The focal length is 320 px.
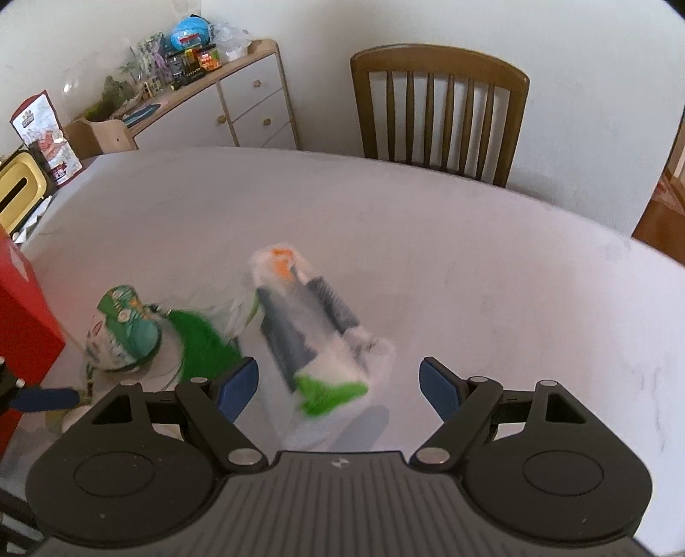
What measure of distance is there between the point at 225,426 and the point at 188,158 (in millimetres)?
429

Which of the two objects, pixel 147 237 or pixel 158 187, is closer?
pixel 147 237

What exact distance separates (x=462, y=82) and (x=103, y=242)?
2.639 ft

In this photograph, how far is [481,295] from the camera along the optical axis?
209 mm

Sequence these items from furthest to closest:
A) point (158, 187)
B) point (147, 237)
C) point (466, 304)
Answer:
point (158, 187) → point (147, 237) → point (466, 304)

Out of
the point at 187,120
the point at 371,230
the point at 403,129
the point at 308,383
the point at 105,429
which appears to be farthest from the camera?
the point at 403,129

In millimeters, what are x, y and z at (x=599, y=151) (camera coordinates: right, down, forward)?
(792, -407, 667)

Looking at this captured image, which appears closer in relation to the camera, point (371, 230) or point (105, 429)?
point (105, 429)

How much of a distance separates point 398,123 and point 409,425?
824 mm

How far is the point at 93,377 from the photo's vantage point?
0.193 m

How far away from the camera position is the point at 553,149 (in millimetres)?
746

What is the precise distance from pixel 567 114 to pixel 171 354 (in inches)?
41.00

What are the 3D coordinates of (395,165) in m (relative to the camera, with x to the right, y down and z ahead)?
(0.059, -0.123, 0.308)

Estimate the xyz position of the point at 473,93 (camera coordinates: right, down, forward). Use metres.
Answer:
(0.329, -0.468, 0.630)

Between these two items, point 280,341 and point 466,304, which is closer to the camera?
point 280,341

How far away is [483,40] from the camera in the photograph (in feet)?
1.930

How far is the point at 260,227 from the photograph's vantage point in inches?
10.76

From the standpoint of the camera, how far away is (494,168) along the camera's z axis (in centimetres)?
75.6

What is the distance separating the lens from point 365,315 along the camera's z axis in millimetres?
211

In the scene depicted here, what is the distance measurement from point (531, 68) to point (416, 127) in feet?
1.280

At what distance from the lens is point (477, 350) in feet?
0.609

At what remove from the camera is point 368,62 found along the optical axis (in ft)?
2.122

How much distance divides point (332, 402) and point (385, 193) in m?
0.205
